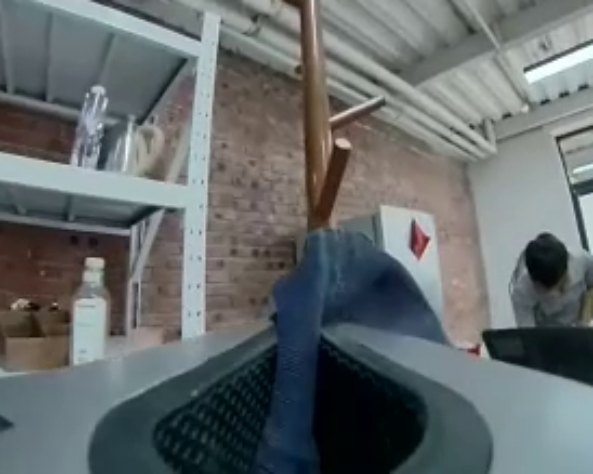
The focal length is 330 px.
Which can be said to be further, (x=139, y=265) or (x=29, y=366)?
(x=139, y=265)

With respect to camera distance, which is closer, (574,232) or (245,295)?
(245,295)

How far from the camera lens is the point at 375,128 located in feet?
8.168

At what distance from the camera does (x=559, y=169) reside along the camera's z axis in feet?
9.553

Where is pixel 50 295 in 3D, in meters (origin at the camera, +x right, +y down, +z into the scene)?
(-0.866, 0.242, 1.031)

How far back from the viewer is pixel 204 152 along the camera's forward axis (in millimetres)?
767

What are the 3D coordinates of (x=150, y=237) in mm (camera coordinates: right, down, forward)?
(-474, 11, 1024)

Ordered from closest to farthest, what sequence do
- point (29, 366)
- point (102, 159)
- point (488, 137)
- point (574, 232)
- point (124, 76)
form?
point (29, 366)
point (102, 159)
point (124, 76)
point (574, 232)
point (488, 137)

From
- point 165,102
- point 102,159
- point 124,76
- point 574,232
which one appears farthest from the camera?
point 574,232

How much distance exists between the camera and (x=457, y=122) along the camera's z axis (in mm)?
2599

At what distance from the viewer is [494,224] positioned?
343.3 cm

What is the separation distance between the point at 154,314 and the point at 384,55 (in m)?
2.334

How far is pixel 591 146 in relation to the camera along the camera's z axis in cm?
275.2

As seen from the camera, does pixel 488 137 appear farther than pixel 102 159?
Yes

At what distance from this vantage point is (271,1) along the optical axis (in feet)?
4.251

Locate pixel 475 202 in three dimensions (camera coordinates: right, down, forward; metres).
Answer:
(2.141, -0.352, 3.613)

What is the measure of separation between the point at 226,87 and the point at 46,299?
1.305m

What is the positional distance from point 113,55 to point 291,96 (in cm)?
131.4

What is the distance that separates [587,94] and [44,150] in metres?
4.457

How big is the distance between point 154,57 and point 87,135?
1.097 feet

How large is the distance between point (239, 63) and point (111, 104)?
0.895 meters

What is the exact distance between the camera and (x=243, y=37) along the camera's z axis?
147.7 centimetres

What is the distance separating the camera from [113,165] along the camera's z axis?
75.6 centimetres
